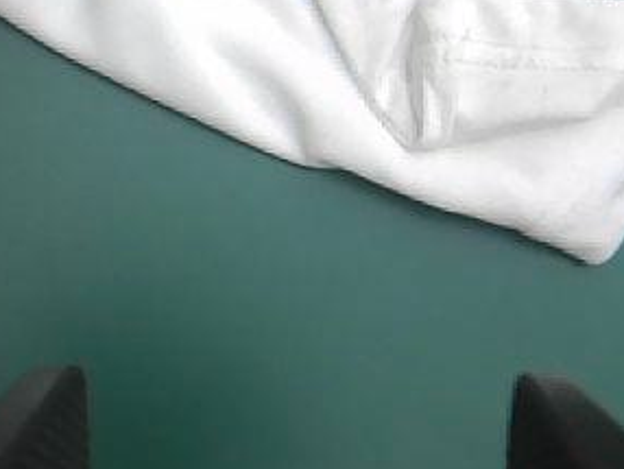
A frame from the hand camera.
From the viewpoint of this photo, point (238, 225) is 28.0 cm away.
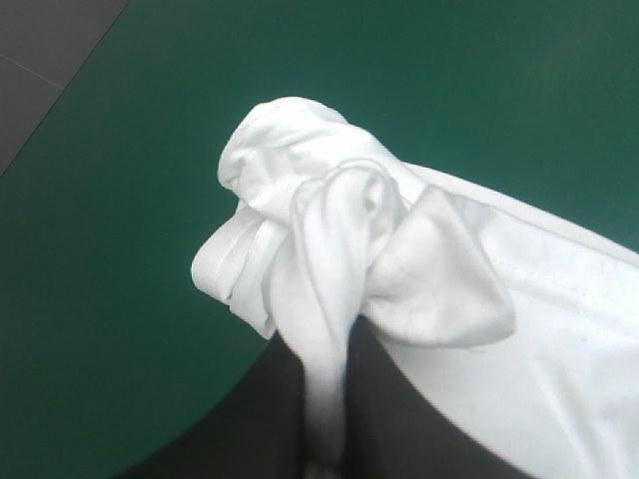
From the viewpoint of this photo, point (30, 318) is 42.4 cm away.
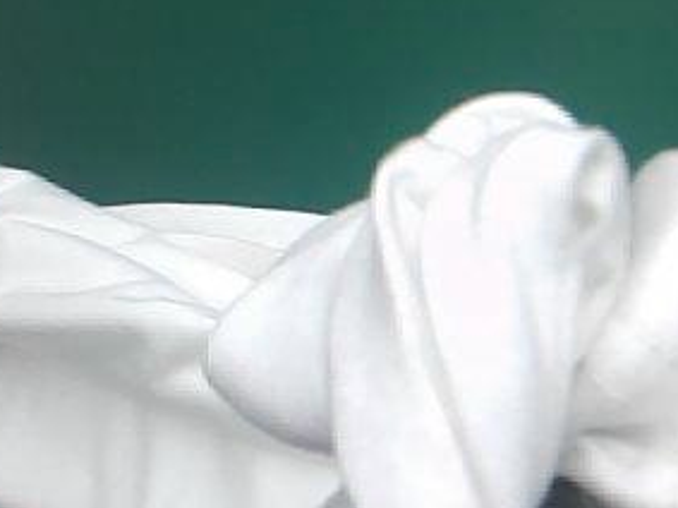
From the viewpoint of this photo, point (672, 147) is 34.0 cm away.
